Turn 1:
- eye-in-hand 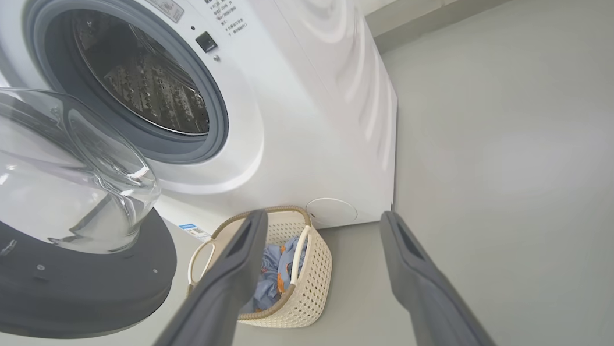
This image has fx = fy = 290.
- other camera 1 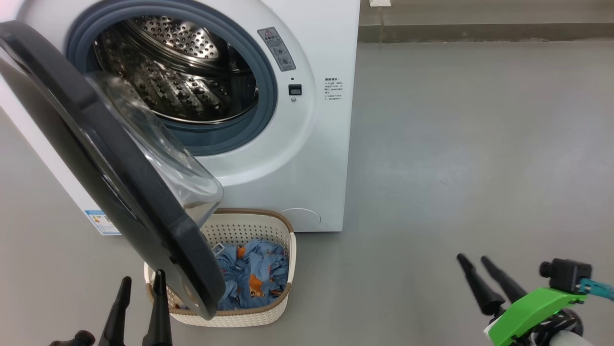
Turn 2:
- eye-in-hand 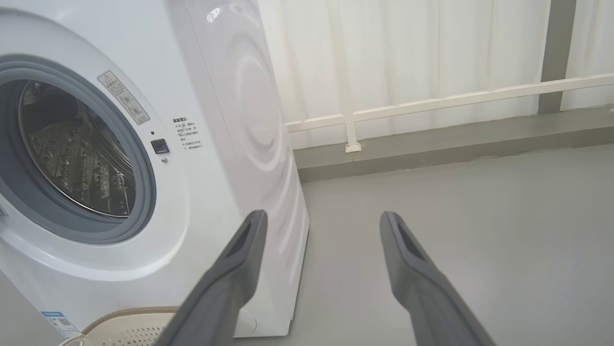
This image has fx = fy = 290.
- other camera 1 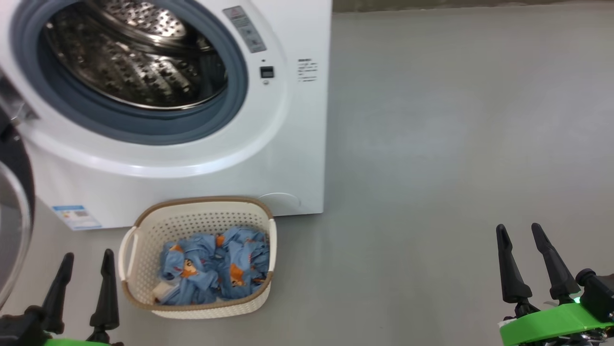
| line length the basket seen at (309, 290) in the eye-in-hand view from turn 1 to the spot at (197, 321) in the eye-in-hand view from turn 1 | 48.2 cm. |
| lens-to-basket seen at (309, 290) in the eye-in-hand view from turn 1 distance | 50.8 cm. |
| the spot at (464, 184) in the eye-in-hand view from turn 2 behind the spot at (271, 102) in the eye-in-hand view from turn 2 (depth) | 30.5 cm. |
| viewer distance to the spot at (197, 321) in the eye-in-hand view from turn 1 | 6.3 cm. |
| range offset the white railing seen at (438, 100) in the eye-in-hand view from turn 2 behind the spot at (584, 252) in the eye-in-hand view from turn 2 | 59.6 cm. |
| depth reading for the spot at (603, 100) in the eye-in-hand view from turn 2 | 118.8 cm. |
